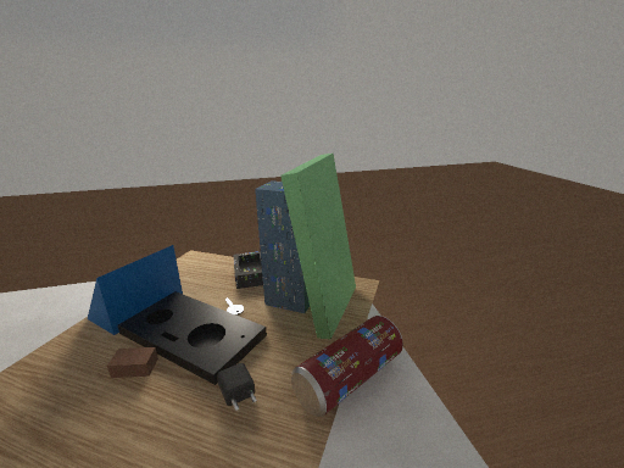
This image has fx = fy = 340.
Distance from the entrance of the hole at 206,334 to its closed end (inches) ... 0.5
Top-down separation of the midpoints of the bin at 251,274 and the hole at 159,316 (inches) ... 6.9
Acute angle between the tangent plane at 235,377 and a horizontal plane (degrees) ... 0
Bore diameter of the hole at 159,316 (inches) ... 1.4
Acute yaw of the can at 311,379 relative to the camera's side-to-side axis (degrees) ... 41
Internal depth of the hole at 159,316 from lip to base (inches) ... 0.5
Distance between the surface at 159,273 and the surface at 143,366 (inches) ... 6.1
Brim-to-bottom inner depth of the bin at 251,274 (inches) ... 0.7
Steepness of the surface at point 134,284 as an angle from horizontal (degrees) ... 90
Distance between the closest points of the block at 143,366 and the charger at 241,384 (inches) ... 3.5
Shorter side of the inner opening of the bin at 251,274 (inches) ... 1.6
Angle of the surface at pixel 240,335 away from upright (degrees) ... 90
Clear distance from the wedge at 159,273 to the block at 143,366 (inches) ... 2.3
